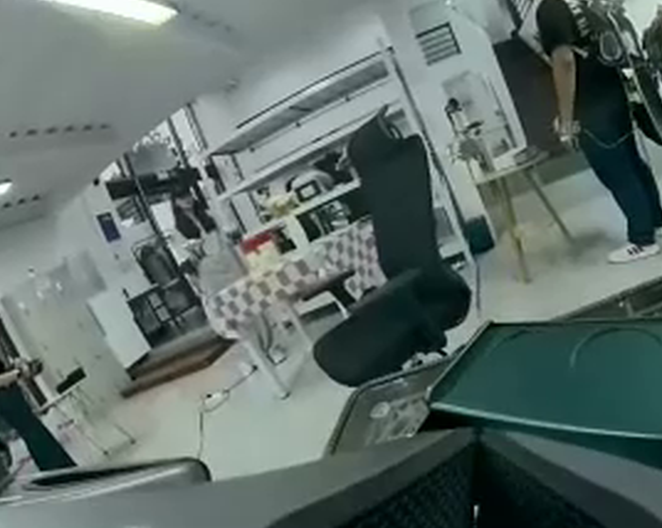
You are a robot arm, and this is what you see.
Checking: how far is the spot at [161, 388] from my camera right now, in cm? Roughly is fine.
436 cm
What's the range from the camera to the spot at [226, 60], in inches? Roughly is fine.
151 in
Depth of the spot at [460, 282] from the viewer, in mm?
1207 mm
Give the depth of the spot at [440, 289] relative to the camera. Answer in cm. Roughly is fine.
122 cm
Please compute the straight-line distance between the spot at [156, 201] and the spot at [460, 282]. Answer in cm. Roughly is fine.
718 cm
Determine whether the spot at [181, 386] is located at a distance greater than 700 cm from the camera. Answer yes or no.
no
